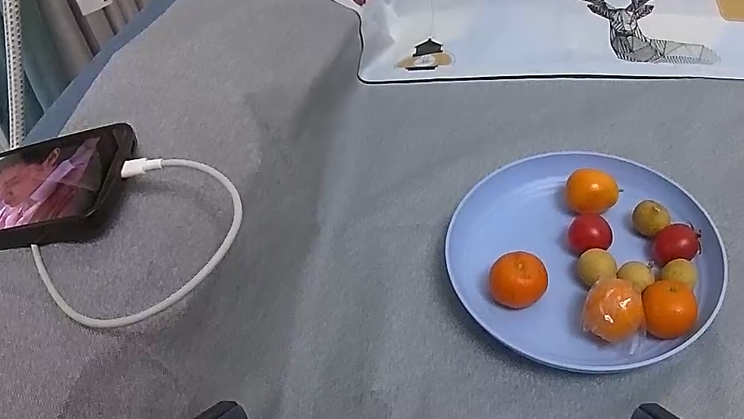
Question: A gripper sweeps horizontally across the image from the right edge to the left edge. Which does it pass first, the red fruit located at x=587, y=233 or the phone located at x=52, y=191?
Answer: the red fruit

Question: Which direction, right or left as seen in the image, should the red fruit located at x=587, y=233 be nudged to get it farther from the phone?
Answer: right

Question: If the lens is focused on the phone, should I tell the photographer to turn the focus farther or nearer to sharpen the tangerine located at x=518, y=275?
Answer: farther

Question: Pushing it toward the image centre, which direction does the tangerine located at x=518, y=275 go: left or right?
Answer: left

